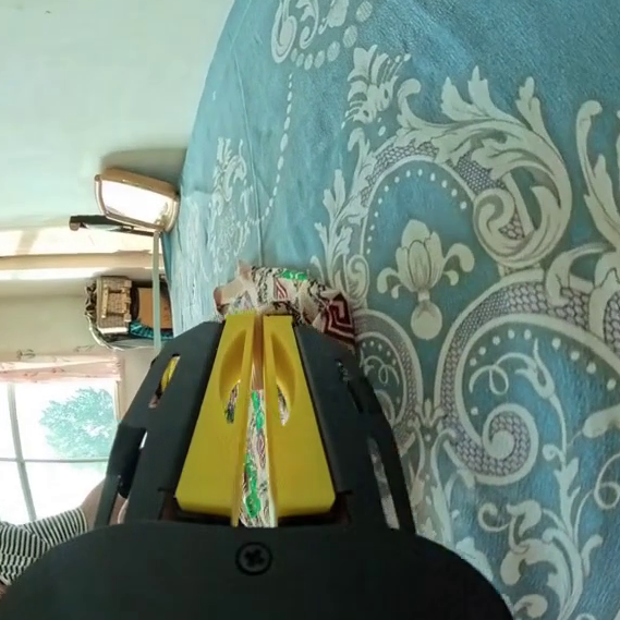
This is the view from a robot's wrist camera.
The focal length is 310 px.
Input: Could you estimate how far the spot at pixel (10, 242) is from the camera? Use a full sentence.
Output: In this image, the depth of the spot at pixel (10, 242) is roughly 186.1 cm.
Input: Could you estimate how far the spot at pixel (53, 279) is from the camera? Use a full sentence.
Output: In this image, the depth of the spot at pixel (53, 279) is roughly 285.8 cm.
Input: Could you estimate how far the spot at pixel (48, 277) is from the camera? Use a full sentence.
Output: In this image, the depth of the spot at pixel (48, 277) is roughly 271.5 cm.
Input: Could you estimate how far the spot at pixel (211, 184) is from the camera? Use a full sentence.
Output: In this image, the depth of the spot at pixel (211, 184) is roughly 78.4 cm.
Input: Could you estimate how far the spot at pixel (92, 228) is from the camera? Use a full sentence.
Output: In this image, the depth of the spot at pixel (92, 228) is roughly 179.5 cm.
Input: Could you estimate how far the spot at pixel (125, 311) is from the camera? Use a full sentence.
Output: In this image, the depth of the spot at pixel (125, 311) is roughly 309.5 cm.
